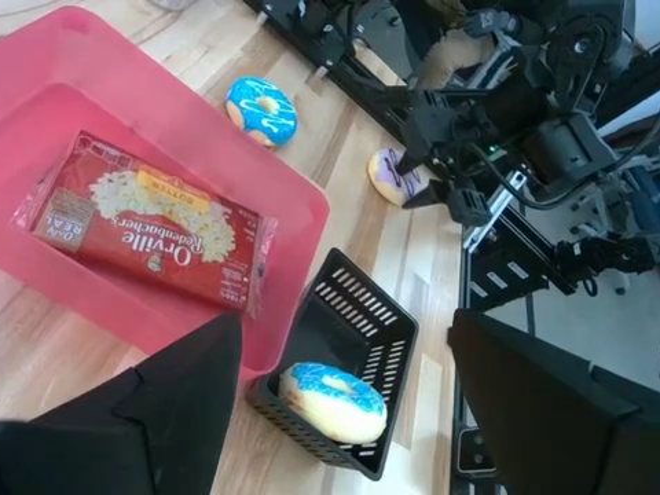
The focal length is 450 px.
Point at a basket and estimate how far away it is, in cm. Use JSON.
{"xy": [354, 330], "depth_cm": 43.6}
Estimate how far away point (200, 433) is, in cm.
7.7
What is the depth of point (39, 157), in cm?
32.5
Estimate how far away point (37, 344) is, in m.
0.270
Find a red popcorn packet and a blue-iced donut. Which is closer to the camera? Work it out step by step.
Red popcorn packet: pixel (112, 211), depth ~ 32.1 cm
Blue-iced donut: pixel (261, 112), depth ~ 46.7 cm
Compare the depths: 32.1 < 46.7
Answer: red popcorn packet
